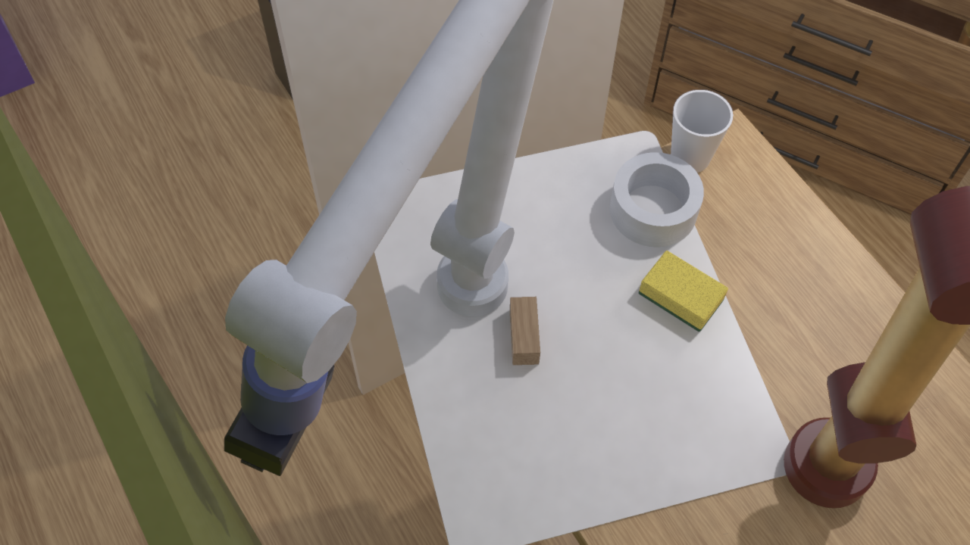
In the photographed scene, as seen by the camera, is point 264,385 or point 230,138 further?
point 230,138

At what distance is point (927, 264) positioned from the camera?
2.586 ft

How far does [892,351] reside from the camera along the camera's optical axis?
0.91 m

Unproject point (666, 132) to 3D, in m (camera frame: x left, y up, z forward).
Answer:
(-0.432, 0.333, 2.550)

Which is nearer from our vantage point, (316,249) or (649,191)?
(316,249)

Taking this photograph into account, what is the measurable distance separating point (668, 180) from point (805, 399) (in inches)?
12.67

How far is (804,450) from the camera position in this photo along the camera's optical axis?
1.16 metres

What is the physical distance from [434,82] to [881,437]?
53.6cm

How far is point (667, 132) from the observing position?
255.1 centimetres

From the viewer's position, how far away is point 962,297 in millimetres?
772

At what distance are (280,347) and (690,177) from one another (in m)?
0.71

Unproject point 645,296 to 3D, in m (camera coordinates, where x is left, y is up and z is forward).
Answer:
(-0.193, -0.029, 1.289)

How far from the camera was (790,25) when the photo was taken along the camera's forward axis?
2.09 m

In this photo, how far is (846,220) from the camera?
242.8 cm

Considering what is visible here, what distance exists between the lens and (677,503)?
3.821 feet

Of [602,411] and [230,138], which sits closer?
[602,411]

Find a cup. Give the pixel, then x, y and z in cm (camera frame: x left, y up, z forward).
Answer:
[699,119], at (-27.7, 19.7, 137.9)

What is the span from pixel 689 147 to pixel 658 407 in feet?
1.10
